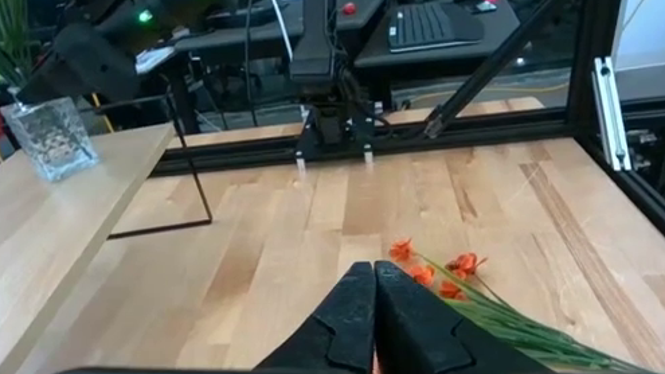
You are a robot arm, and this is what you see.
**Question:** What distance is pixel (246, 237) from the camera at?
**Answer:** Roughly 21.4 inches

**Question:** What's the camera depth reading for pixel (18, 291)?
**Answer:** Roughly 10.4 inches

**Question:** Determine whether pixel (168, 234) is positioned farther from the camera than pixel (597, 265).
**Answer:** Yes

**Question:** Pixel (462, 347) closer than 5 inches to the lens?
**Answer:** Yes

